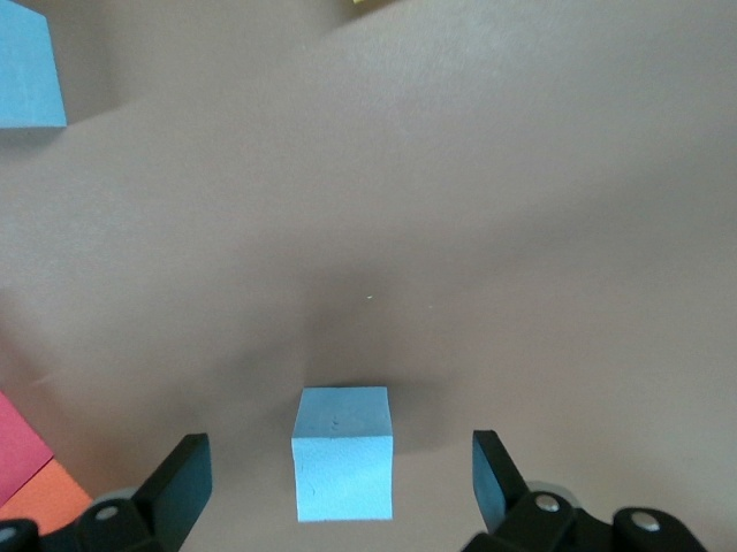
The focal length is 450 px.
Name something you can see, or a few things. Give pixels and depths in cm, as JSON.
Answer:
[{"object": "light blue block", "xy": [342, 466], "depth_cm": 26.5}]

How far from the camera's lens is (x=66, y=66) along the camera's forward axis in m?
0.258

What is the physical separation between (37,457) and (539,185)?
1.292ft

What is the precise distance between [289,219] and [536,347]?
0.627 feet

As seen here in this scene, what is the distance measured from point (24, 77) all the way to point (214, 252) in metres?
0.134

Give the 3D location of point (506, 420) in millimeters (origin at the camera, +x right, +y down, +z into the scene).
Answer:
(99, 105, 327)

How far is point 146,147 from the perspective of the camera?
0.271 meters

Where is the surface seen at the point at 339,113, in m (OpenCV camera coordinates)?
(-0.019, -0.100, 0.269)

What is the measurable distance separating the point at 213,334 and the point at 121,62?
175 millimetres

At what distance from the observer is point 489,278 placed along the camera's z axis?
29.9cm

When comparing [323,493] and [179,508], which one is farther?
[323,493]

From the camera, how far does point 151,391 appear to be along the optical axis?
0.314 m

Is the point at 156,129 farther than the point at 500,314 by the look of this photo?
No

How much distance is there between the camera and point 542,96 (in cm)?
26.9

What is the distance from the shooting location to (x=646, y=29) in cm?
26.1

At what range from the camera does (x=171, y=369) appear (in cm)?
31.0

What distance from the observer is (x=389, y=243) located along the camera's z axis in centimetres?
29.1

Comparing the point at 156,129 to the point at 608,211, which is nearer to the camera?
the point at 156,129
